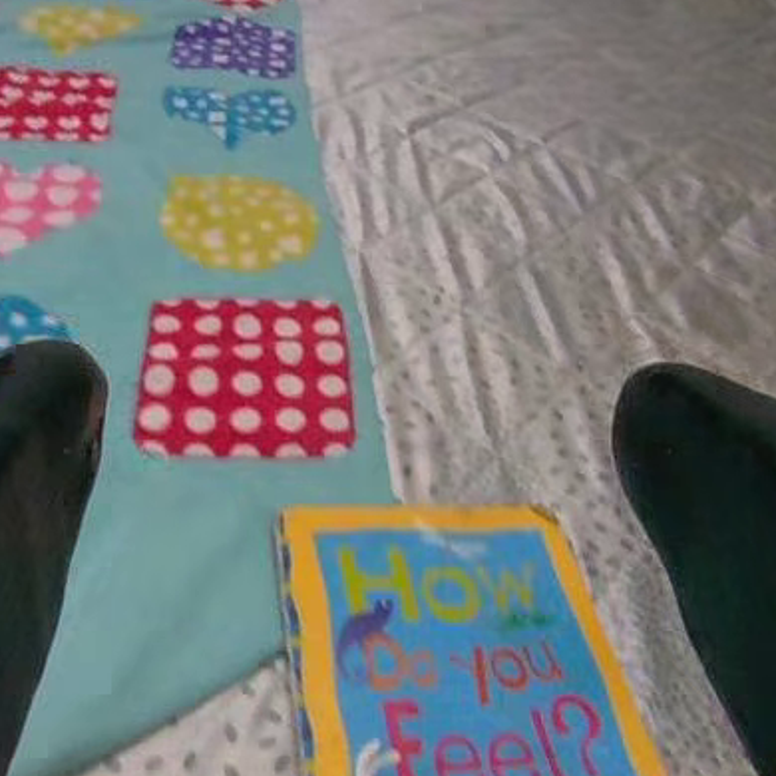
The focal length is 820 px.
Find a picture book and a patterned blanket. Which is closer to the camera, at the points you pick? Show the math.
Picture book: pixel (472, 665), depth ≈ 39.8 cm
Patterned blanket: pixel (22, 247), depth ≈ 59.2 cm
Compare the depths: 39.8 < 59.2
Closer to the camera: picture book
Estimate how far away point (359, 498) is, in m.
0.469
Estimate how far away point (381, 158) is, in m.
0.753
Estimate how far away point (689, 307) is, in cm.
64.7
